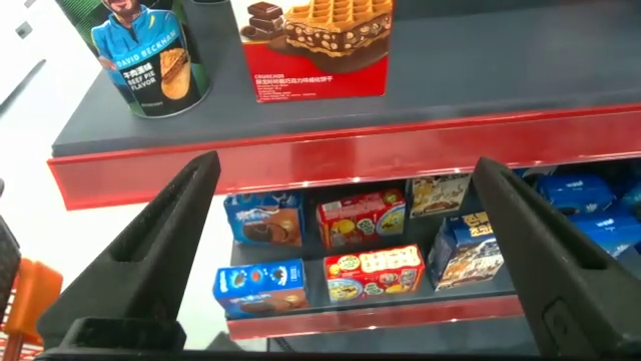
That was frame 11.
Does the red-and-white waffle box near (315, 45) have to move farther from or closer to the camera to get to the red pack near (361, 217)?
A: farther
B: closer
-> A
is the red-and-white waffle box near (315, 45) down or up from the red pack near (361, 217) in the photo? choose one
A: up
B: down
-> A
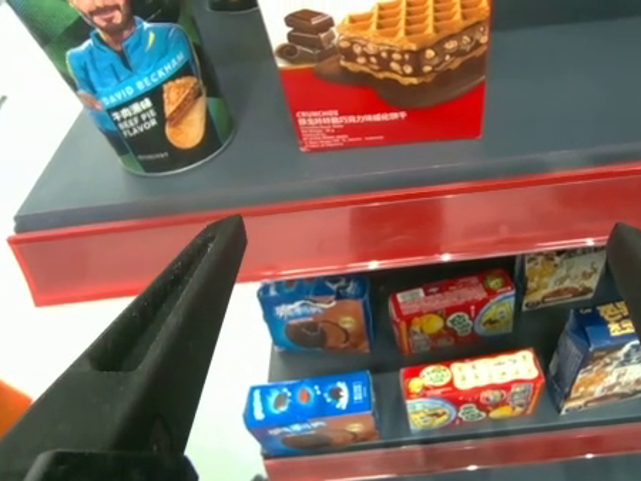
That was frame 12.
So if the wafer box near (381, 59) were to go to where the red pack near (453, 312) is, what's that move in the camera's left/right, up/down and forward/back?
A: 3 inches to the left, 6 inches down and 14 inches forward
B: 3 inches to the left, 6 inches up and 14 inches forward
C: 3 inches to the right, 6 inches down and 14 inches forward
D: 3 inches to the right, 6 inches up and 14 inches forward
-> C
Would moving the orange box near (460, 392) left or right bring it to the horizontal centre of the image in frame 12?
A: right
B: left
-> B
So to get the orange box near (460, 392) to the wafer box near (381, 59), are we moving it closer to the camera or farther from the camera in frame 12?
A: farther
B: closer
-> B
